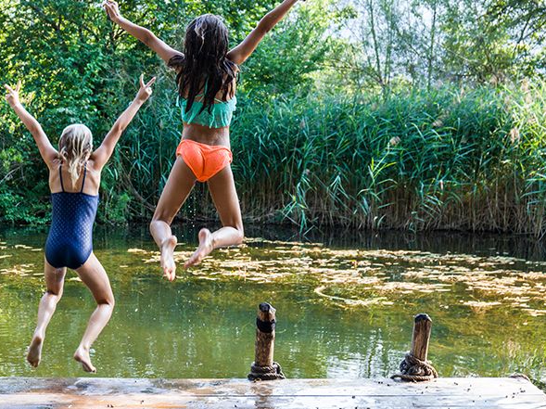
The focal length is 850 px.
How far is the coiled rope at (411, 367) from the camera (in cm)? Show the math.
Opposite edges: (398, 366), (438, 373)
Physical size ≈ 23.1 cm
Size in pixels = √((438 - 398)² + (373 - 366)²) = 41 px
Distance from the camera = focal length · physical size / size in pixels = 850 · 23.1 / 41 = 478.9 cm
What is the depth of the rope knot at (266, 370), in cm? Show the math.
Opposite edges: (247, 375), (284, 374)
Physical size ≈ 21.4 cm
Size in pixels = √((284 - 247)² + (375 - 374)²) = 37 px
Distance from the camera = focal length · physical size / size in pixels = 850 · 21.4 / 37 = 491.6 cm
